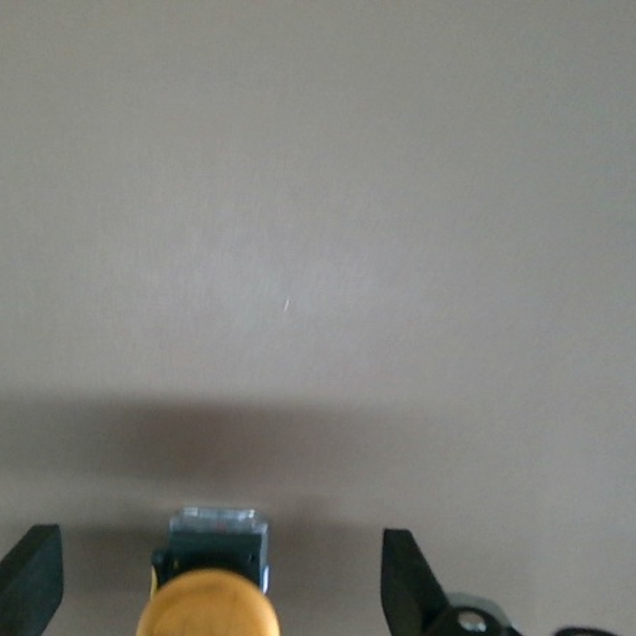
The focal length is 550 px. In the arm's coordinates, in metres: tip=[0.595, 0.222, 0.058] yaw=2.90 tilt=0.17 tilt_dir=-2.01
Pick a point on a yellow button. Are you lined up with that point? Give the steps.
Yellow button: pixel (208, 626)
Spot straight below the gripper: (231, 498)
Gap right in the picture ≈ -0.004 m
Gap up in the picture ≈ -0.016 m
Picture right, in the arm's axes = (cos(yaw), sin(yaw)) = (cos(2.90), sin(2.90)) = (-0.971, 0.239)
Picture up, in the arm's axes = (-sin(yaw), cos(yaw)) = (-0.239, -0.971)
Move = gap right × picture right + gap up × picture up = -0.004 × (-0.971, 0.239) + (-0.016) × (-0.239, -0.971) = (0.008, 0.015) m
Target = tip + move = (0.595, 0.222) + (0.008, 0.015) = (0.603, 0.237) m
Distance to move = √(0.008² + 0.015²) = 0.017 m
Lined up (within 0.02 m)? 0.017 < 0.02, so yes
